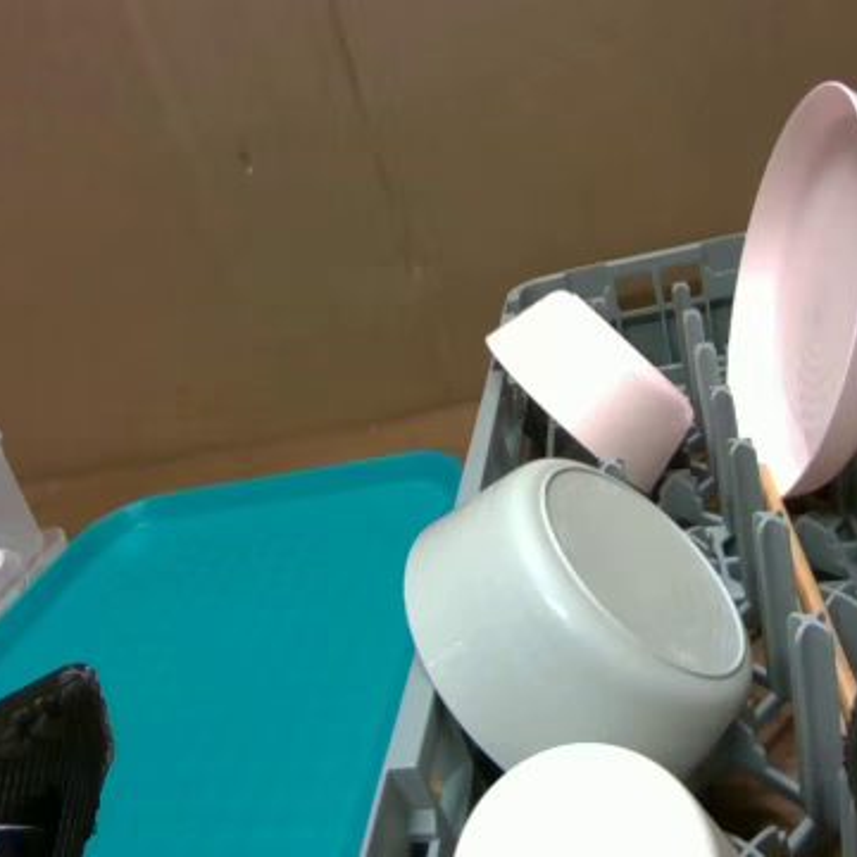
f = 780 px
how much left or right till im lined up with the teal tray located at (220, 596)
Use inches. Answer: left by 6.3
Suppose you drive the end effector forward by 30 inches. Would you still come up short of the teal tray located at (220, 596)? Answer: No
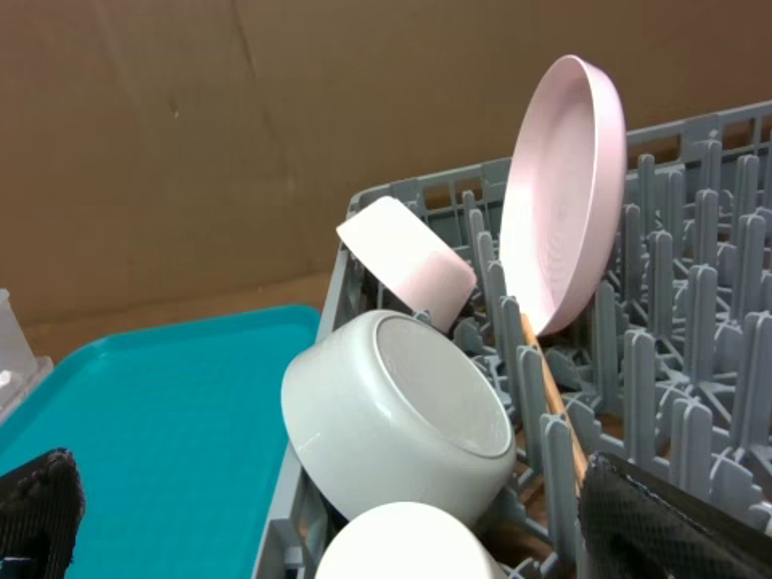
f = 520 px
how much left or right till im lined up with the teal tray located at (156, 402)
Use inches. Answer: left by 6.3
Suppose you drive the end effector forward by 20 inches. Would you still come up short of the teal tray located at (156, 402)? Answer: No
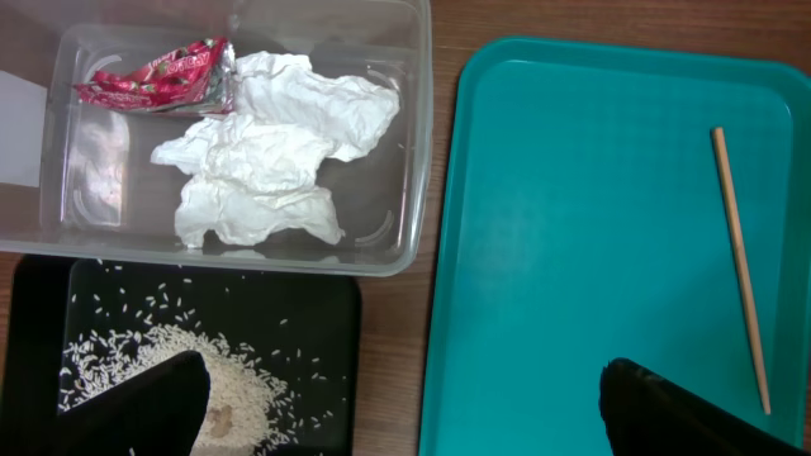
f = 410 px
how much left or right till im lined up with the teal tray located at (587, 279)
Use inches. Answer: right by 6.0
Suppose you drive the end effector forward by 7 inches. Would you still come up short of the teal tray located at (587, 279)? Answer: Yes
